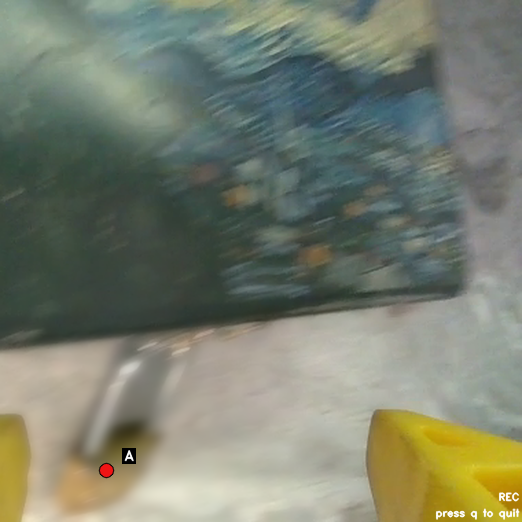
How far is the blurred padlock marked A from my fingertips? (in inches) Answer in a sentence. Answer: The blurred padlock marked A is 3.0 inches away.
